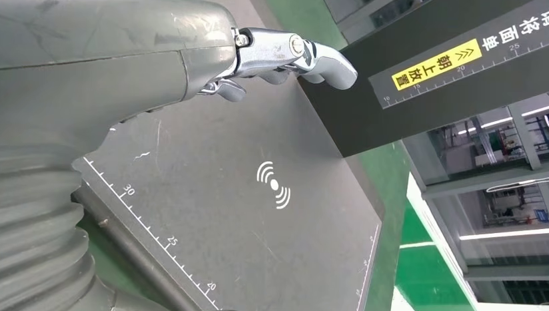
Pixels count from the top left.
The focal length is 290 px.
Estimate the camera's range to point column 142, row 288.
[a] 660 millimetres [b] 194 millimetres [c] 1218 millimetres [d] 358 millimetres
[b]

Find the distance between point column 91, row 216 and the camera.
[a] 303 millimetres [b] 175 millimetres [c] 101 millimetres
[b]

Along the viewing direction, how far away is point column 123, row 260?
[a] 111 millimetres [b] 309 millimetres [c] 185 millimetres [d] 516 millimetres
[c]

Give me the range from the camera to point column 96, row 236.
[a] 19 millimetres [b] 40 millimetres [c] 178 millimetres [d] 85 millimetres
[c]

